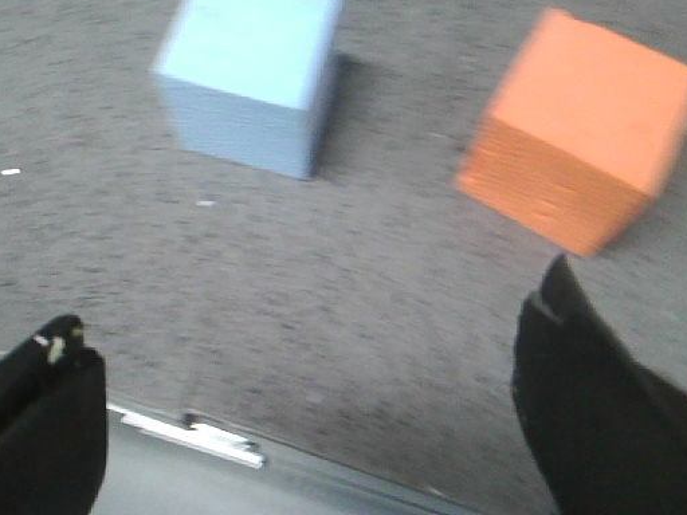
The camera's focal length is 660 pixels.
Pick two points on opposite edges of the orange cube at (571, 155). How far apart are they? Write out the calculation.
Actual size ≈ 8.3 cm
Edges: (537, 231), (625, 38)
Apparent size = sqrt((625 - 537)^2 + (231 - 38)^2) = 212 px
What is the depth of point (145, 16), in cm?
33.7
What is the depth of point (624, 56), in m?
0.253
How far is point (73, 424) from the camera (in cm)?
10.3
